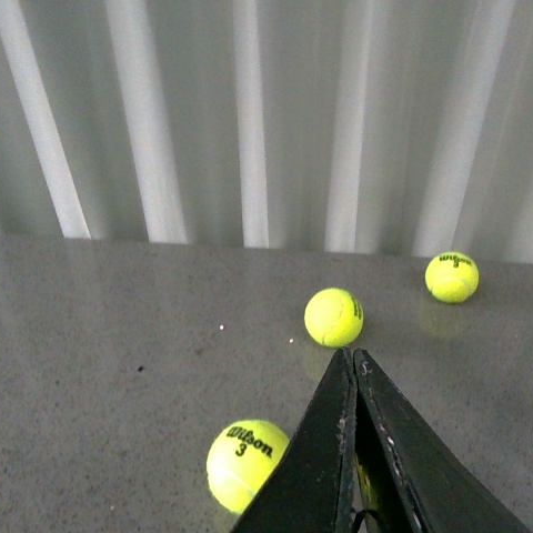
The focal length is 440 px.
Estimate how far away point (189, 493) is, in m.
0.355
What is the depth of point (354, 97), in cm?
58.6
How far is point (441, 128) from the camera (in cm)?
61.8
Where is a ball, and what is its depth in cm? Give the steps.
Pixel: (249, 449)
Edges: (214, 495), (268, 422)
Size in the image = √((268 − 214)² + (495 − 422)²) = 91 px
True size ≈ 6.4 cm
Distance from the camera = focal length × true size / size in the image = 440 × 6.4 / 91 = 30.9 cm
